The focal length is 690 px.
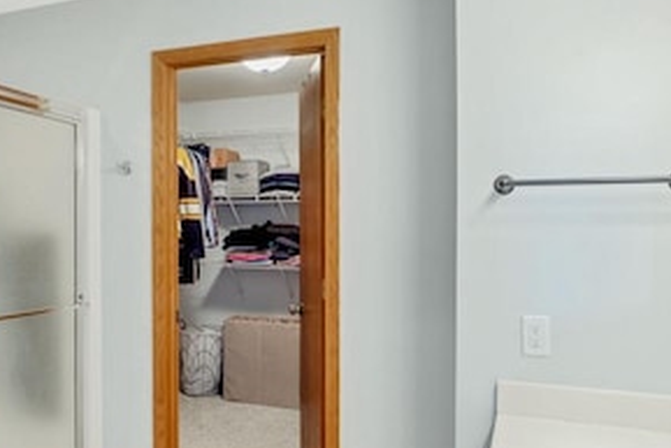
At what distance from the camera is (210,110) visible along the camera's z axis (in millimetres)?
5649

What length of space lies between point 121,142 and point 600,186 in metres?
1.91

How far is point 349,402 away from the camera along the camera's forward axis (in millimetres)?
2688

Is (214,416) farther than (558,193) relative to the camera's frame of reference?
Yes

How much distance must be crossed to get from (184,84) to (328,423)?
3076 millimetres

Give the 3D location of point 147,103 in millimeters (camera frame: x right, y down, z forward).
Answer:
(-844, -537, 3004)

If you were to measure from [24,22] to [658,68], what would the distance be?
8.67ft

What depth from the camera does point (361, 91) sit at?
8.93 feet

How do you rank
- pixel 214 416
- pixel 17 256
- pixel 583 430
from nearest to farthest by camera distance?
pixel 583 430 < pixel 17 256 < pixel 214 416

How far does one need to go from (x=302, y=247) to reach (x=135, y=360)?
36.7 inches

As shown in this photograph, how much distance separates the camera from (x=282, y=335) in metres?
5.02

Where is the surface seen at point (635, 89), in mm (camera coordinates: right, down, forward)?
(801, -365, 2169)

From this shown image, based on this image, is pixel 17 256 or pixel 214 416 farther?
pixel 214 416

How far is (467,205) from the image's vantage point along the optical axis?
2.27 meters

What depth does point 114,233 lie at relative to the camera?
9.93ft

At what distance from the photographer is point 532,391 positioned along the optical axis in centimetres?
216

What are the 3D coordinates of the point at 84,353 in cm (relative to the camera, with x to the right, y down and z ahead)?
(-113, 58, 292)

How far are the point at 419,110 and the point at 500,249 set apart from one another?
68 cm

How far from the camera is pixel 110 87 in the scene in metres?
3.05

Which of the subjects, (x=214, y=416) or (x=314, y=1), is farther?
(x=214, y=416)

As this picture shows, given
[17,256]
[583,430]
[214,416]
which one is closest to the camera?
[583,430]

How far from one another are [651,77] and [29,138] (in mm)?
2112

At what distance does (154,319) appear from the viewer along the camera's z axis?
9.69ft
